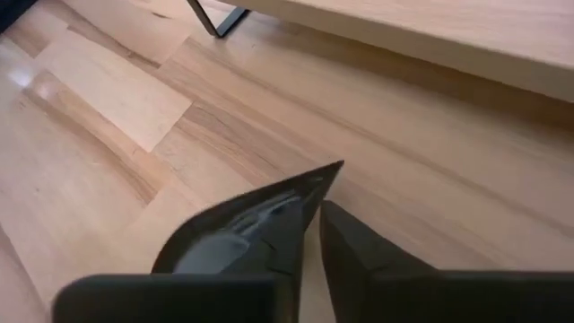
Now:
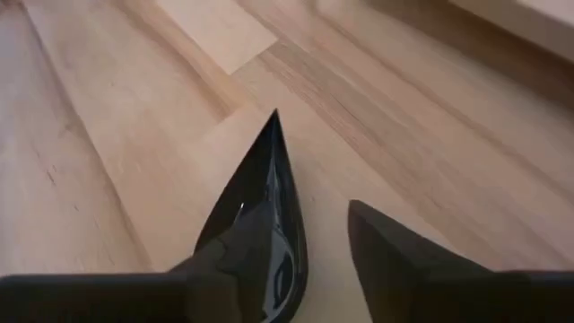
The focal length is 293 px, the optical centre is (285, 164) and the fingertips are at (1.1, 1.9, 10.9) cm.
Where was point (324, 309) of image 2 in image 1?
out of view
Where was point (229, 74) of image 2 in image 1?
[149, 151]
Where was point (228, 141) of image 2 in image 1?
[155, 226]
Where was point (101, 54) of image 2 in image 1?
[24, 157]
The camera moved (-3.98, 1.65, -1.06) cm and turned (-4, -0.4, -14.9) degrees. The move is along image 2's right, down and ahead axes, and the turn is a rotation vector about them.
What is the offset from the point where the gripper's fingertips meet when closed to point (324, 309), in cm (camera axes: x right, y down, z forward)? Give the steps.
In image 1: out of view, so can't triangulate
Depth: about 12.1 cm
Right of the camera = (x - centre x) * depth / focal length = (324 - 285) * 12.1 / 293 = 1.6 cm
Down from the camera = (y - centre y) * depth / focal length = (309 - 164) * 12.1 / 293 = 6.0 cm
Offset = (right, down, depth) - fingertips = (1.6, 6.0, 12.1) - (1.1, 1.9, 10.9) = (0.5, 4.1, 1.2) cm
Between the fingers? no
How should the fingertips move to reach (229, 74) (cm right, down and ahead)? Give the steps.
In image 1: (149, 151)
Lens distortion: small
With the camera's turn undone = (149, 151) rotated by (4, 0.4, 14.9) degrees = (161, 96)
Parallax in x = 161 - 229 = -68 px
Pixels from centre = 161 - 285 = -124 px
Depth = (focal length * move right - pixels from centre * move ahead) / parallax = (293 * (-3.98) - (-124) * (-1.06)) / (-68) = (-1166.14 - 131.44) / (-68) = -1297.58 / (-68) = 19.1 cm
Right of the camera = (x - centre x) * depth / focal length = (229 - 285) * 19.1 / 293 = -3.7 cm
Down from the camera = (y - centre y) * depth / focal length = (74 - 164) * 19.1 / 293 = -5.9 cm
Offset = (right, down, depth) - fingertips = (-3.7, -5.9, 19.1) - (1.1, 1.9, 10.9) = (-4.8, -7.8, 8.2) cm
Between the fingers? no
